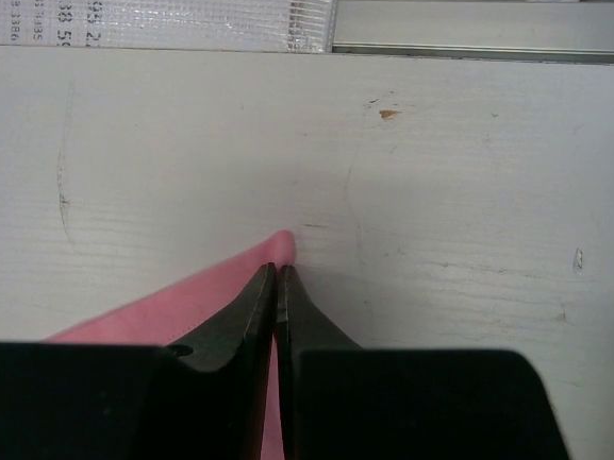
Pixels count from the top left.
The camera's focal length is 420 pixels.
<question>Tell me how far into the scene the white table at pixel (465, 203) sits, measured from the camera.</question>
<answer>Around 5.8 inches.</answer>
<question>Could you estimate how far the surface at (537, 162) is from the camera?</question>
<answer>Its depth is about 5.7 inches.</answer>
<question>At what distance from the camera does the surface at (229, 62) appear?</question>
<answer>Roughly 6.4 inches.</answer>
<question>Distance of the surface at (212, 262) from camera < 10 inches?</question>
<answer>yes</answer>
